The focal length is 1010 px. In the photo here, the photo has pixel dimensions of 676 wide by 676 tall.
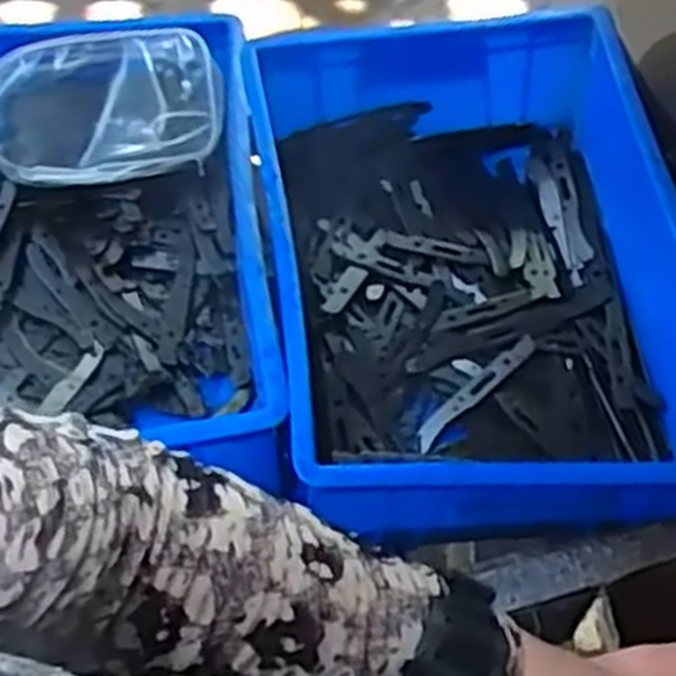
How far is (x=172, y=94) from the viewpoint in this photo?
0.819 metres

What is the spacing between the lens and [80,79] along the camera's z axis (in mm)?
821

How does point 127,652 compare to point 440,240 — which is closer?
point 127,652

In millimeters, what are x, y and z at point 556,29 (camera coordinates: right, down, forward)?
(179, -253, 815)

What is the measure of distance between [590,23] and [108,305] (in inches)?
17.79

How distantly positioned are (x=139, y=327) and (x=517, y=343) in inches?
11.63

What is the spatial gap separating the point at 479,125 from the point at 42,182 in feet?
1.252

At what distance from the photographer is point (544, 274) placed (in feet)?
2.655

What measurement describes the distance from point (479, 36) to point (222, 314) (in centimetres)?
31.1

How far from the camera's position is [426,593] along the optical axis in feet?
1.355

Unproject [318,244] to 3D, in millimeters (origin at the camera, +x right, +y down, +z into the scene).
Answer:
(-16, -78, 826)

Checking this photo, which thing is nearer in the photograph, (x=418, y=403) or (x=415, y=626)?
(x=415, y=626)

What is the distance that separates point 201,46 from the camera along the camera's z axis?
817 millimetres

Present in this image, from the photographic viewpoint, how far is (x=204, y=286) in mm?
824

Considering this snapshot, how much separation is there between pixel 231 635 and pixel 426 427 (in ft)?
1.261

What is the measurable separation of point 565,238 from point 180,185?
0.326 metres

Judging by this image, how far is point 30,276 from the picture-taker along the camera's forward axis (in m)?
0.814

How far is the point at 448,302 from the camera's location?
0.810 m

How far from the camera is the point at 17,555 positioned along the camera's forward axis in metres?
0.326

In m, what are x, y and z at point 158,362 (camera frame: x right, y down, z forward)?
(-0.140, 0.019, 0.783)

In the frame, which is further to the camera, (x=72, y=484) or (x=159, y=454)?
(x=159, y=454)

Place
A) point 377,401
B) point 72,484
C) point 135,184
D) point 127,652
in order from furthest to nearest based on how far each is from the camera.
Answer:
point 135,184 → point 377,401 → point 127,652 → point 72,484

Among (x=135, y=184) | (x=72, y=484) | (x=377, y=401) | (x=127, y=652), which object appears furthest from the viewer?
(x=135, y=184)
